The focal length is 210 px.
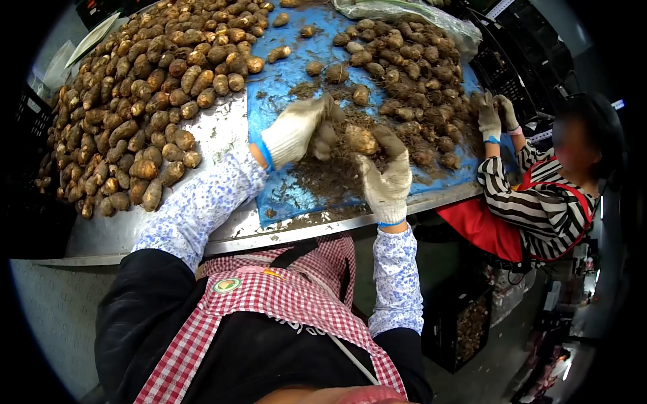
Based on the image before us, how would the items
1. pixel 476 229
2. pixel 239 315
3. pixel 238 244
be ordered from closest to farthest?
pixel 239 315 < pixel 238 244 < pixel 476 229

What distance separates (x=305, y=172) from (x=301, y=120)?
0.14m

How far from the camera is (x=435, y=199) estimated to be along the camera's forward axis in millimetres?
442

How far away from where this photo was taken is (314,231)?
370 millimetres

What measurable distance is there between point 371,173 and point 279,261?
0.829 feet

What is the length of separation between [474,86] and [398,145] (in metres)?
0.81

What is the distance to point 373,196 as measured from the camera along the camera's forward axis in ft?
0.95

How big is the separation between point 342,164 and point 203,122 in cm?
31.6

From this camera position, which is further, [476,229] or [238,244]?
[476,229]

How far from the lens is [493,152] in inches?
17.40

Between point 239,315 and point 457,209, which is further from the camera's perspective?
point 457,209

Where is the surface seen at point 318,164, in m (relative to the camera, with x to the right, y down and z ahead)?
(-0.003, -0.070, 0.398)

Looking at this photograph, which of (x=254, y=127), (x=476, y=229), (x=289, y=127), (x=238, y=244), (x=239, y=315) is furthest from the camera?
(x=476, y=229)

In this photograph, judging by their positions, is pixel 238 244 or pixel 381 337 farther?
pixel 238 244

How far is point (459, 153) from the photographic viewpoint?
0.51 metres

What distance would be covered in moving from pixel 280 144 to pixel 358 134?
10.6 centimetres

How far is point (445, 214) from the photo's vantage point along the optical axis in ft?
2.06

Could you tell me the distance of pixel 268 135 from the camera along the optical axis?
27.1 cm

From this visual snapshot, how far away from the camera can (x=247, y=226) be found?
368 mm

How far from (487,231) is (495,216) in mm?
61

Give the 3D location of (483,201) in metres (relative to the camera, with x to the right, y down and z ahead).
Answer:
(0.565, 0.003, 0.556)

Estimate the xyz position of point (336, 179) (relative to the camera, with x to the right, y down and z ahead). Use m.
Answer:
(0.031, -0.040, 0.395)

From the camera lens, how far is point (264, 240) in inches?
13.74
